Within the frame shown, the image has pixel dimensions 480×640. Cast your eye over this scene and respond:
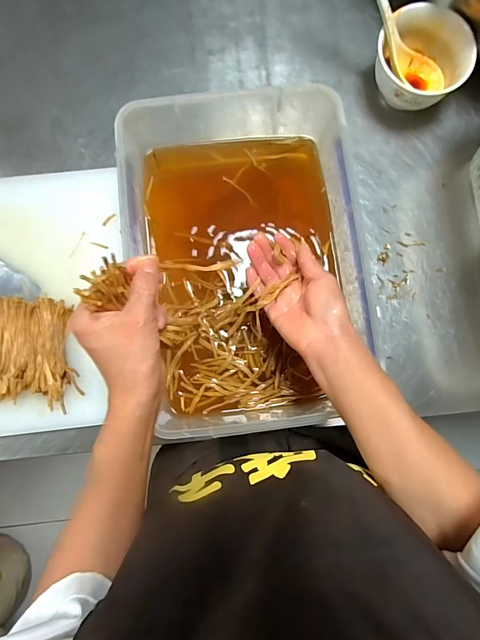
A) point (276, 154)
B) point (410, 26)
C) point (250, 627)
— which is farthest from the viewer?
point (410, 26)

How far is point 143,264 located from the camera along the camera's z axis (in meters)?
0.299

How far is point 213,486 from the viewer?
0.320m

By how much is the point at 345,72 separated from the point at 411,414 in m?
0.521

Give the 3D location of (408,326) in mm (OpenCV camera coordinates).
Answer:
(239, 9, 509)

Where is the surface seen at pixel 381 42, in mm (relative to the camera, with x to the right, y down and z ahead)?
(187, -367, 489)

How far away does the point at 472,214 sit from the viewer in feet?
1.736

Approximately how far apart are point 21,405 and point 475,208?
2.211ft

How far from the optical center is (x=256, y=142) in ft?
1.567

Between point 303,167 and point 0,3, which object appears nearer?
point 303,167

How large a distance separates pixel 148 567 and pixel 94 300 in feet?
0.641

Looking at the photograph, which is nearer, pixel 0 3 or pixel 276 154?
pixel 276 154

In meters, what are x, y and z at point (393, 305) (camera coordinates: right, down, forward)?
(0.216, -0.019, 0.508)

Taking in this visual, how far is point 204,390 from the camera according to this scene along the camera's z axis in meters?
0.439

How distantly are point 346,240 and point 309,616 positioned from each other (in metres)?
0.351

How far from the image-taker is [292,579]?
0.201 meters

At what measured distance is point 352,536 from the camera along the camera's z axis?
23.1 centimetres

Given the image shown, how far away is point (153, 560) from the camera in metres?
0.259

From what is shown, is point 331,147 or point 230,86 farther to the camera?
point 230,86

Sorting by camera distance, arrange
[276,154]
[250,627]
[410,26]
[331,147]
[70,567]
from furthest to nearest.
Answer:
1. [410,26]
2. [276,154]
3. [331,147]
4. [70,567]
5. [250,627]

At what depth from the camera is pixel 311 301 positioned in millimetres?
337

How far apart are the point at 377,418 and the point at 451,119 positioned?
0.496 metres

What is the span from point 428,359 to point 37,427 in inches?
20.88
